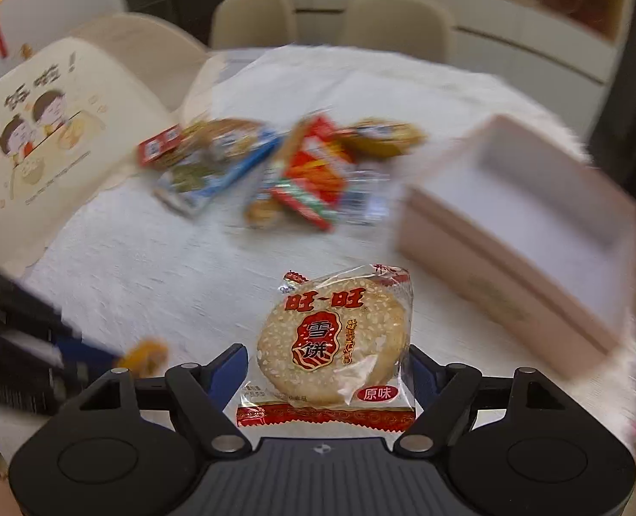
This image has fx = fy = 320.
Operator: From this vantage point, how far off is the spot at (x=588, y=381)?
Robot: roughly 6.7 in
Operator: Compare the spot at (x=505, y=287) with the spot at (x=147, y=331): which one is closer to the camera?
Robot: the spot at (x=505, y=287)
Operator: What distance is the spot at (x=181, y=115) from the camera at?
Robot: roughly 15.6 in
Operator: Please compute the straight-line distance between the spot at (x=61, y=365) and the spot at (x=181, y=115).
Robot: roughly 15.3 in
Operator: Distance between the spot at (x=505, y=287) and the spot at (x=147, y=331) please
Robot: roughly 10.6 in
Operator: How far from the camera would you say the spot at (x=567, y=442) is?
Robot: roughly 1.7 in
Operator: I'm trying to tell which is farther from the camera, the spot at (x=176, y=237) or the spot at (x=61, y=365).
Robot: the spot at (x=176, y=237)
